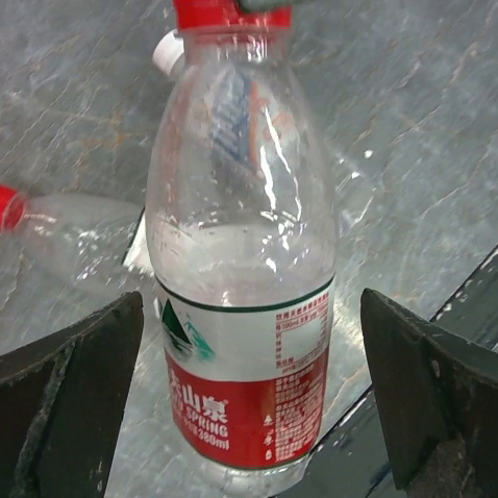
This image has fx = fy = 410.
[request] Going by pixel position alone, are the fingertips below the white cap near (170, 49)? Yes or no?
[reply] Yes.
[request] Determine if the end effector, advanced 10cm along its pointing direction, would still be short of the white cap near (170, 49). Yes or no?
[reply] yes
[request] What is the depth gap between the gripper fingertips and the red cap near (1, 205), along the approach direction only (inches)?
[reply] 4.4in more.
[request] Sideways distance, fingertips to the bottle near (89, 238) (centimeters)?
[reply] Should be 11.0cm to the left.
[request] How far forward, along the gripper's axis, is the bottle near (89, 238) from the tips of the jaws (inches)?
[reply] The bottle near (89, 238) is 4.0in ahead.
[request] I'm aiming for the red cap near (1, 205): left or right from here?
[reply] Should be left.
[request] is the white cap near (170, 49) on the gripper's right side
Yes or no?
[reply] no
